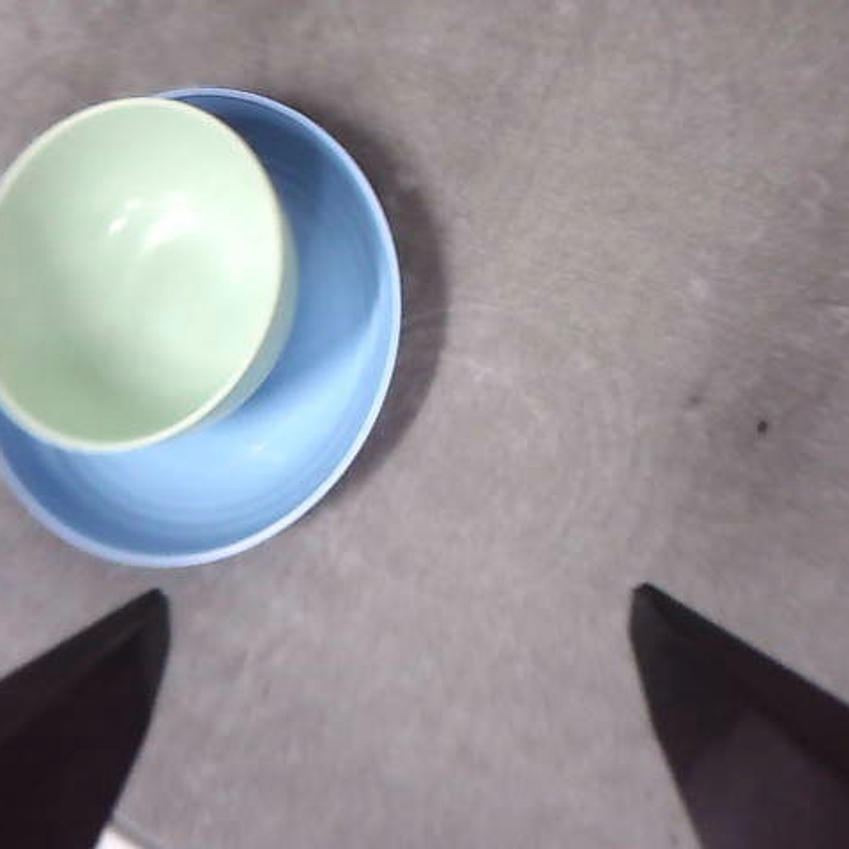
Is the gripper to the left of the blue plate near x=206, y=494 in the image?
no
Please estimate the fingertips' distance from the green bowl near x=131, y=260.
0.274 meters
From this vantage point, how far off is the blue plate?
0.333 meters
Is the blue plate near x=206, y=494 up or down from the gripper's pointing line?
down
